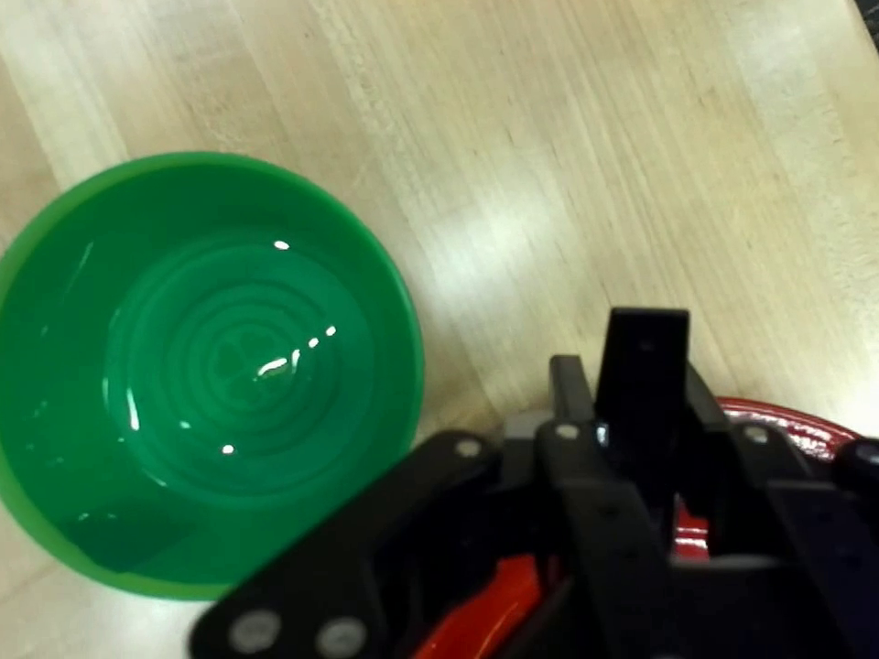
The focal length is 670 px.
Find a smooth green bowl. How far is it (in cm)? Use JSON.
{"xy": [191, 366], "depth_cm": 22.5}
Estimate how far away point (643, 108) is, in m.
0.246
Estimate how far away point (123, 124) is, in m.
0.241
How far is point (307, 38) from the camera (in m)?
0.243
